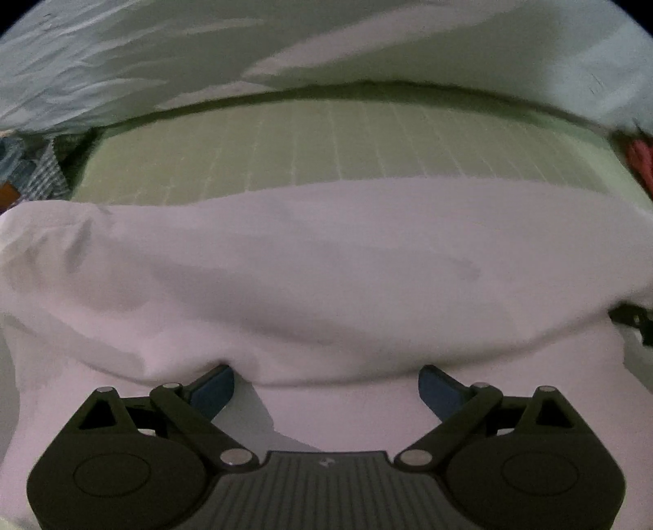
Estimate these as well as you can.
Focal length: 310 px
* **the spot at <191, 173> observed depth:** 0.253m
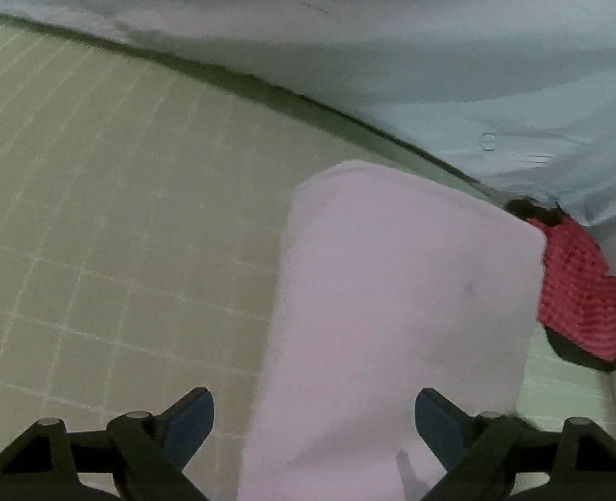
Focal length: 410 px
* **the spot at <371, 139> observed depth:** 0.537m
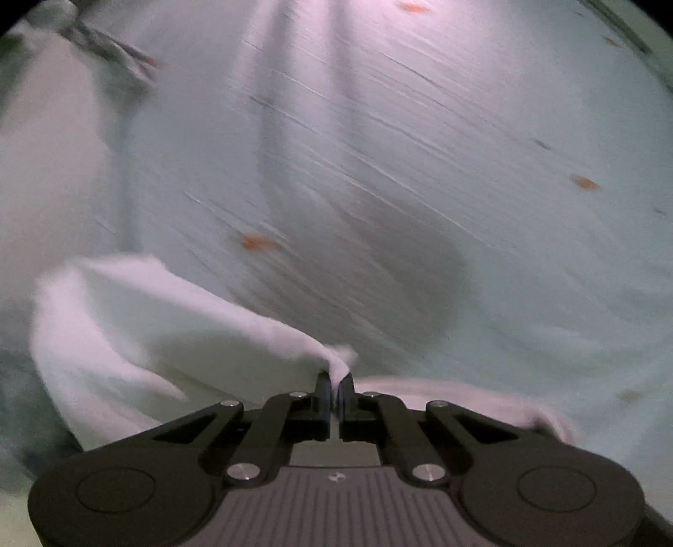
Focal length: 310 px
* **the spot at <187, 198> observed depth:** 0.535m
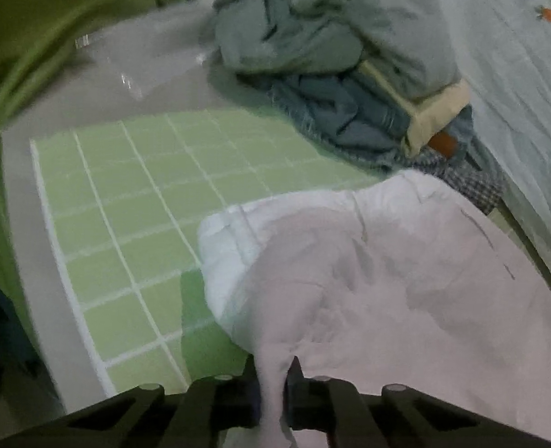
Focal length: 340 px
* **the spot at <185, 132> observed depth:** 0.318m
